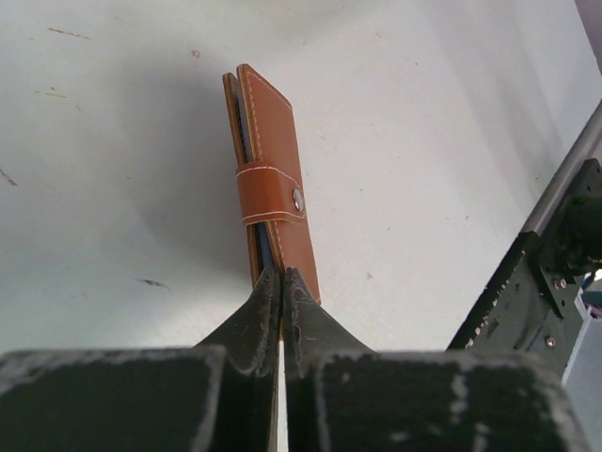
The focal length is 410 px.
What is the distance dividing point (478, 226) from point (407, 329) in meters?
0.118

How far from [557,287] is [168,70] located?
1.236ft

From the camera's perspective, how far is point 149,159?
0.601ft

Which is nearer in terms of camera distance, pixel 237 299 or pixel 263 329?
pixel 263 329

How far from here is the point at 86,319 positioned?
0.161m

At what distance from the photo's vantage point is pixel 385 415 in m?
0.031

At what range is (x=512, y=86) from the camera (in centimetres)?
39.3

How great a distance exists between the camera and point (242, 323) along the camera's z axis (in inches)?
3.60

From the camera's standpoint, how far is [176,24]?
198mm

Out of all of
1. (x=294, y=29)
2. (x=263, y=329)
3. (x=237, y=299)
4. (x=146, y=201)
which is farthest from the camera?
(x=294, y=29)

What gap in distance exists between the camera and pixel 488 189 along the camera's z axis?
0.349m

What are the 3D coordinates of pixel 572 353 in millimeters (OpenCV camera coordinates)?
(262, 123, 396)

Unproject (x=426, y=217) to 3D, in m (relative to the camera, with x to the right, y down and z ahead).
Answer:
(0.090, -0.006, 0.296)

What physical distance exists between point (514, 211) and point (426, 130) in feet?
0.426

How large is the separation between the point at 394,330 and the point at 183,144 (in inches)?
6.85

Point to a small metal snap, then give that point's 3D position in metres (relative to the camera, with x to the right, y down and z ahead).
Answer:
[298, 196], at (-0.001, -0.012, 0.167)

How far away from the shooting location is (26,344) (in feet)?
0.487
